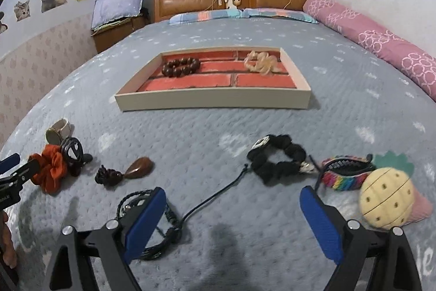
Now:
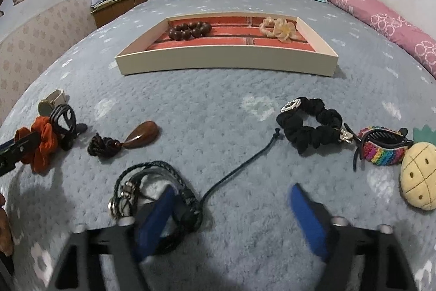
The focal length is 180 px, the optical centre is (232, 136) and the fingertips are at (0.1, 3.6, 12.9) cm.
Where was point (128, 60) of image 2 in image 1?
[126, 99]
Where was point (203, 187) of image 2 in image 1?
[184, 211]
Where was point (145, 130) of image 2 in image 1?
[141, 164]
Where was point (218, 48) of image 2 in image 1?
[202, 91]
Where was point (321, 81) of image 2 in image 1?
[294, 115]
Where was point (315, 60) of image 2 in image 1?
[288, 96]
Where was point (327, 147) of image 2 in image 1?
[290, 178]
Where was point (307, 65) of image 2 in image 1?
[281, 101]
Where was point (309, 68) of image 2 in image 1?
[284, 104]
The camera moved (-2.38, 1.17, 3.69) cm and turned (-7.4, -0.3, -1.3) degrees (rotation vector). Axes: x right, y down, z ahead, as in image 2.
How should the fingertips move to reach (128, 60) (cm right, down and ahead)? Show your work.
In image 1: (126, 99)
Lens distortion: too large to triangulate
Estimated depth ≈ 21.8 cm
Right of the camera ≈ -15.4 cm
Down from the camera ≈ -11.4 cm
Offset = (right, down, depth) - fingertips = (-15.4, -11.4, 21.8) - (0.1, 3.6, 12.9) = (-15.5, -15.0, 8.9) cm
Would the fingertips close on that exact spot? no
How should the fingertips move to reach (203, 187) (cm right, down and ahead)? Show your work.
In image 1: (184, 211)
Lens distortion: too large to triangulate
Estimated depth ≈ 12.6 cm
Right of the camera = (x - centre x) · depth / focal length = (203 - 232) · 12.6 / 180 = -2.0 cm
Down from the camera = (y - centre y) · depth / focal length = (187 - 136) · 12.6 / 180 = 3.6 cm
Offset = (right, down, depth) - fingertips = (-2.0, 3.6, 12.6) - (0.1, 3.6, 12.9) = (-2.1, 0.0, -0.3) cm
Would the fingertips close on that exact spot? maybe
